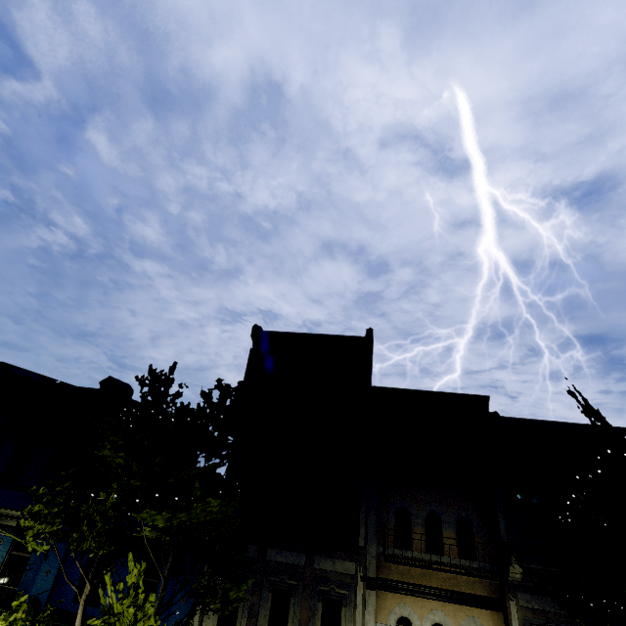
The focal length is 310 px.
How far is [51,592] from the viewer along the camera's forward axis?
10.4 m

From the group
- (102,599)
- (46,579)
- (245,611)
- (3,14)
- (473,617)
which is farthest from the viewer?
(3,14)

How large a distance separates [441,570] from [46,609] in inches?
369

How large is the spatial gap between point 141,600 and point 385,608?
706 centimetres

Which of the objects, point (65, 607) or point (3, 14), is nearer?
point (65, 607)

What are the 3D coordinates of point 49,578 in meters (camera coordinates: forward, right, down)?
(10.52, -8.86, 8.93)

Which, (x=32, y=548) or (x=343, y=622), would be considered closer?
(x=32, y=548)

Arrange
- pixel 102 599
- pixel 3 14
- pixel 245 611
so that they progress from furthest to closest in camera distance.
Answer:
pixel 3 14 → pixel 245 611 → pixel 102 599

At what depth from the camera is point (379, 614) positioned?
952 centimetres

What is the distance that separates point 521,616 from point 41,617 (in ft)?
39.4

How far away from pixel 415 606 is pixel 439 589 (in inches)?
36.2

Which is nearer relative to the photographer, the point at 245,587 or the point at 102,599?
the point at 102,599

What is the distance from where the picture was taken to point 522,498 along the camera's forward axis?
405 inches

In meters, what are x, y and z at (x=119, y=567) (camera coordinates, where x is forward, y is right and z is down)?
(10.65, -6.57, 8.67)

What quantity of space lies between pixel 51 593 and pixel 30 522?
25.6 feet

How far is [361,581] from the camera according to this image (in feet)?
31.7

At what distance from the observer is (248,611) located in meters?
9.72

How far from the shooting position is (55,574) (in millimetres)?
10562

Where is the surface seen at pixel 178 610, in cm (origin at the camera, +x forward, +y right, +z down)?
(973, -418, 926)

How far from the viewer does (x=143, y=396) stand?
29.3 ft

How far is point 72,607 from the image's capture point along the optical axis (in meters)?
10.3

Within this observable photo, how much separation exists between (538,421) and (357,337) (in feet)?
23.1

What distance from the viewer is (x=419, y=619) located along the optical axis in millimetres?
9352
